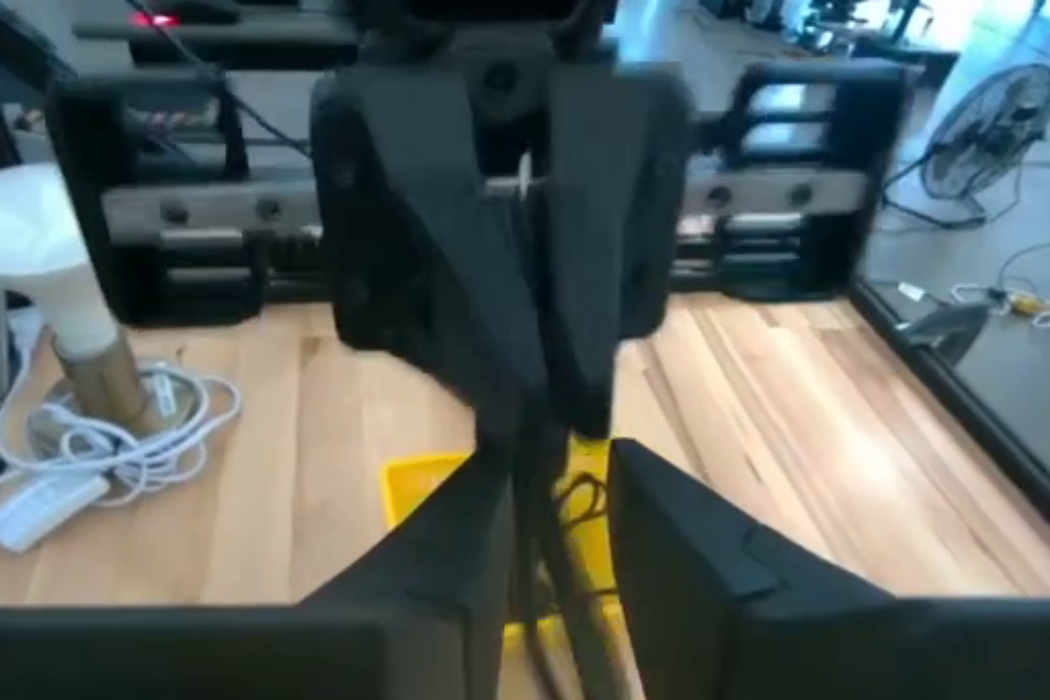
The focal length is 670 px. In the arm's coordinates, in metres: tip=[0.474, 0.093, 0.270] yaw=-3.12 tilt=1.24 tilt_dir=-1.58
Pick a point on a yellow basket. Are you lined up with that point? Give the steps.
Yellow basket: pixel (411, 475)
Going straight down, the gripper lands at: (563, 466)
Offset right in the picture ≈ -0.042 m
Offset up in the picture ≈ 0.181 m
Picture right, in the arm's axes = (cos(yaw), sin(yaw)) = (cos(-3.12), sin(-3.12)) = (-1.000, -0.022)
Picture up, in the arm's axes = (-sin(yaw), cos(yaw)) = (0.022, -1.000)
Move = offset right × picture right + offset up × picture up = -0.042 × (-1.000, -0.022) + 0.181 × (0.022, -1.000) = (0.046, -0.180) m
Goal = tip + move = (0.474, 0.093) + (0.046, -0.180) = (0.520, -0.087) m
Length of the move = √(0.046² + (-0.180)²) = 0.186 m
Lined up (within 0.02 m)? 0.186 ≥ 0.02, so no
